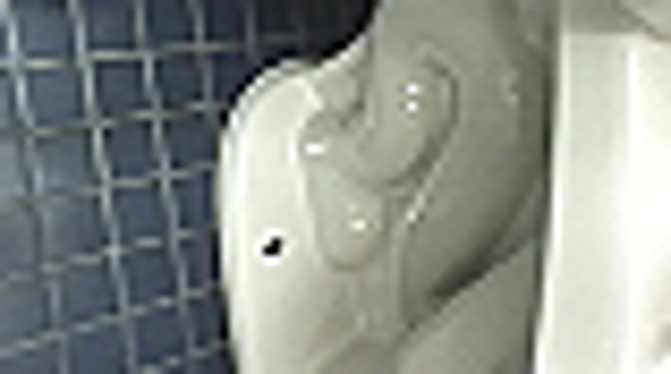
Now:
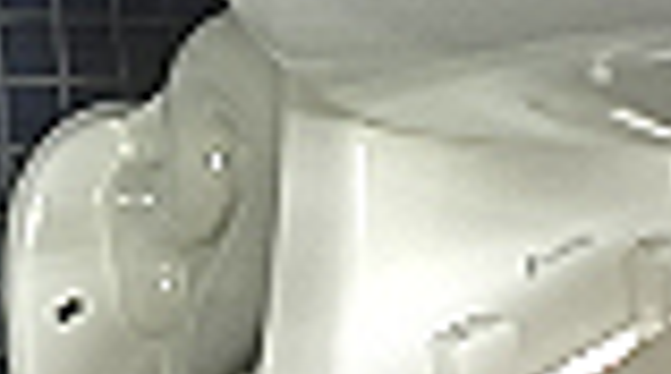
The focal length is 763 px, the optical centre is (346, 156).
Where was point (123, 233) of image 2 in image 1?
[315, 179]
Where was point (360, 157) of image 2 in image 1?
[634, 65]
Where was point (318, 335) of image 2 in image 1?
[600, 219]
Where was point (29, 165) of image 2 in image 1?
[233, 119]
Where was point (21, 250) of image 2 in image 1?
[233, 195]
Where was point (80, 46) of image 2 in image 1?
[265, 10]
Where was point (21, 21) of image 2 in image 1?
out of view
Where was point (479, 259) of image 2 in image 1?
out of view
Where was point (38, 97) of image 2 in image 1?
[234, 59]
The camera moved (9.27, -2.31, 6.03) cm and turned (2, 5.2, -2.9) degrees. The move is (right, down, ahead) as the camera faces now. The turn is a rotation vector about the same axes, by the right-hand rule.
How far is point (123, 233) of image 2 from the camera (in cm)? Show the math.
Match in image 1: (315, 179)
Lens distortion: small
Corrected for the turn = (315, 179) rotated by (-2, -5.2, 2.9) degrees = (243, 203)
Parallax in x = 243 − 123 = 120 px
Pixels from centre = 243 − 346 = -103 px
Depth = (focal length × move right − pixels from centre × move ahead) ÷ parallax = (763 × 9.27 − (-103) × 6.03) ÷ 120 = (7073.01 − (-621.09)) ÷ 120 = 7694.1 ÷ 120 = 64.1 cm
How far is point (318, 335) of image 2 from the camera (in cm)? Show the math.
Match in image 1: (600, 219)
Lens distortion: small
Corrected for the turn = (600, 219) rotated by (-2, -5.2, 2.9) degrees = (522, 255)
Parallax in x = 522 − 318 = 204 px
Pixels from centre = 522 − 346 = 176 px
Depth = (focal length × move right − pixels from centre × move ahead) ÷ parallax = (763 × 9.27 − 176 × 6.03) ÷ 204 = (7073.01 − 1061.28) ÷ 204 = 6011.73 ÷ 204 = 29.5 cm
